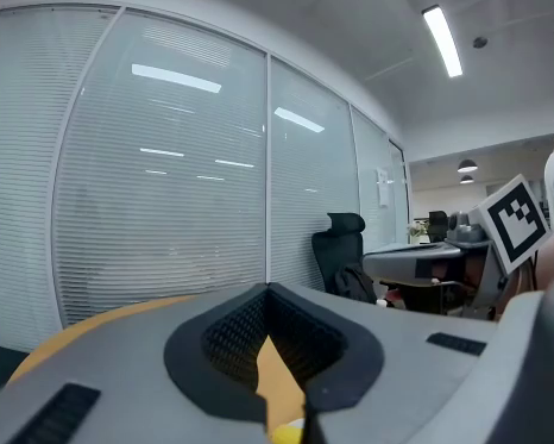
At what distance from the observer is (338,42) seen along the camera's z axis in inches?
63.31

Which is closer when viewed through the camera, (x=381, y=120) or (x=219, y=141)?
(x=219, y=141)

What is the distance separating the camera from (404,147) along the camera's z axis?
9.338 feet

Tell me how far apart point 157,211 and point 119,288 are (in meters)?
0.385

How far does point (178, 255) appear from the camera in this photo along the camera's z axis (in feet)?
2.491

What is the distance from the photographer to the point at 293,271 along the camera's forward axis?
1134mm

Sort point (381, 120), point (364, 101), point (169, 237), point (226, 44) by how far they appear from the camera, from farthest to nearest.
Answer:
point (381, 120) > point (364, 101) > point (226, 44) > point (169, 237)

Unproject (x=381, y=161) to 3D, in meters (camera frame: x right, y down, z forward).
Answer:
(1.345, -0.745, 2.045)

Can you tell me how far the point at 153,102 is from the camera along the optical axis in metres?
0.632

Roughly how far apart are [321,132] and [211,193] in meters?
1.020

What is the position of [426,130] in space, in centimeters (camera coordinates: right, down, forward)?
(280.3, -159.4, 252.4)

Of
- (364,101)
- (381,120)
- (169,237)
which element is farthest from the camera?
(381,120)

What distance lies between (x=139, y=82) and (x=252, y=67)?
28.87 inches

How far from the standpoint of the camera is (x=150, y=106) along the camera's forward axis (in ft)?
2.051

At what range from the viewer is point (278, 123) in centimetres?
106.0

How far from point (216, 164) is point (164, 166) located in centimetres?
25.5

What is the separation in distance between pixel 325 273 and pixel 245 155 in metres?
0.867

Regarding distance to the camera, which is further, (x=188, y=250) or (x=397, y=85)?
(x=397, y=85)

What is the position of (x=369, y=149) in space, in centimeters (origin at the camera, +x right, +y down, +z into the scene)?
(106.8, -80.6, 183.0)

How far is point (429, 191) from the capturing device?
394.0cm

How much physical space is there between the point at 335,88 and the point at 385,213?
5.139 ft

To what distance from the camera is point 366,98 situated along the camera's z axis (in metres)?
1.966

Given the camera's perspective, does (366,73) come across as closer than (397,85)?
Yes
